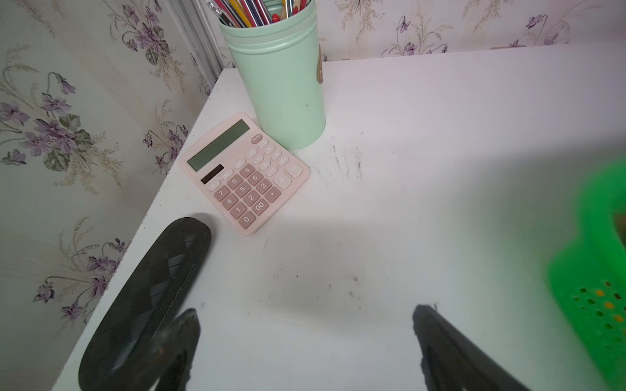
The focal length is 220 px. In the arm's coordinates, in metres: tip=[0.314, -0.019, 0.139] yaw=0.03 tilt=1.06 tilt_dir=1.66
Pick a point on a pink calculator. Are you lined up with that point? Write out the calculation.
Pink calculator: at (244, 171)
Going straight down, the gripper lands at: (325, 334)
Offset right in the image ≈ -0.098 m
Offset up in the image ≈ 0.173 m
Image right, in the arm's axes = (cos(yaw), sin(yaw)) = (cos(0.03), sin(0.03)) = (1.000, 0.030)
Image up, in the arm's axes = (-sin(yaw), cos(yaw)) = (-0.030, 1.000)
Move = offset right · image right + offset up · image up = -0.098 · (1.000, 0.030) + 0.173 · (-0.030, 1.000) = (-0.103, 0.170) m
Goal = tip + move = (0.314, -0.019) + (-0.103, 0.170) = (0.211, 0.151) m
Distance to move = √((-0.103)² + 0.170²) = 0.199 m
Lined up (within 0.02 m)? 0.199 ≥ 0.02, so no
